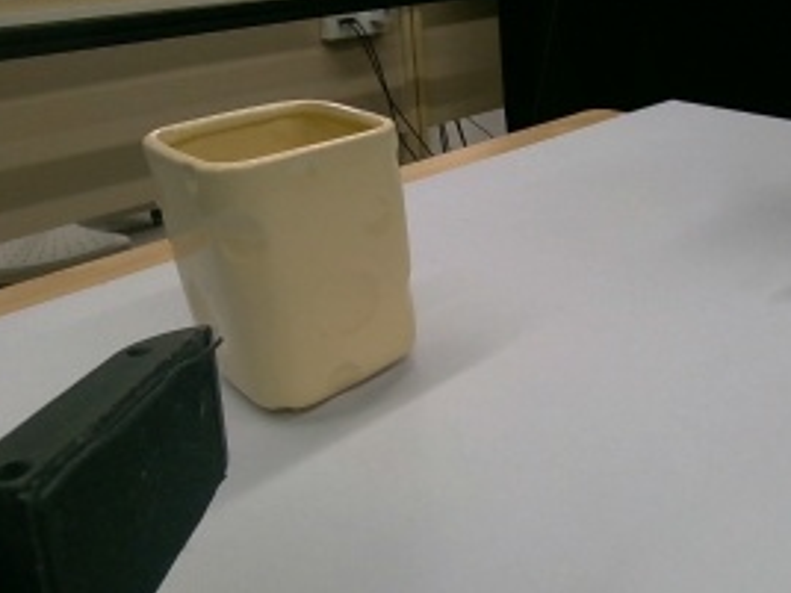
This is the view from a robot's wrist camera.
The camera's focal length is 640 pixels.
Query: For my lab report, what is the width of the cup at <287, 252> (m)? Number only.
Result: 0.095
Query: Depth of the cup at <287, 252> from the viewer (m)? Number only.
Result: 0.233
